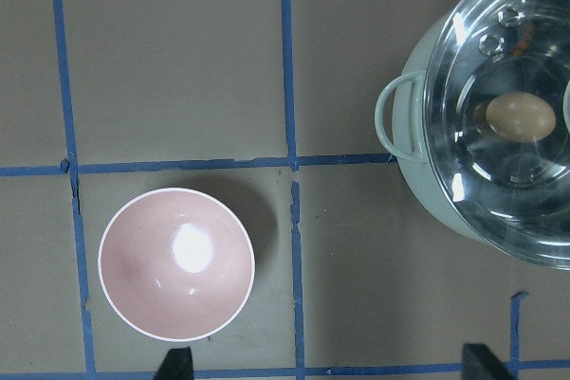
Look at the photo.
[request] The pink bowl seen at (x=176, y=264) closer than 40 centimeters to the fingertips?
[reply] Yes
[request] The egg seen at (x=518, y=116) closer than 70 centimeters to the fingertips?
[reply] Yes
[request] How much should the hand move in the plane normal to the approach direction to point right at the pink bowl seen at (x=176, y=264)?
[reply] Left by 13.7 centimeters, down by 4.7 centimeters
